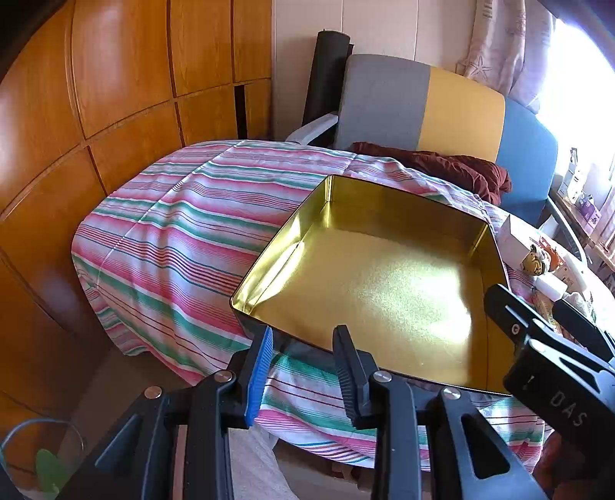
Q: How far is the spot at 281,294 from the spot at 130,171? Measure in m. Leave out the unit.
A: 0.729
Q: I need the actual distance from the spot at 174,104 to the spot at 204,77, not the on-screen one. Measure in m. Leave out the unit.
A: 0.204
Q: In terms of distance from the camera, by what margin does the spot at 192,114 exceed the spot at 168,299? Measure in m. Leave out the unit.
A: 0.488
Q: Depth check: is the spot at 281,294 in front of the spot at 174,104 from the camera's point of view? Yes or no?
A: yes
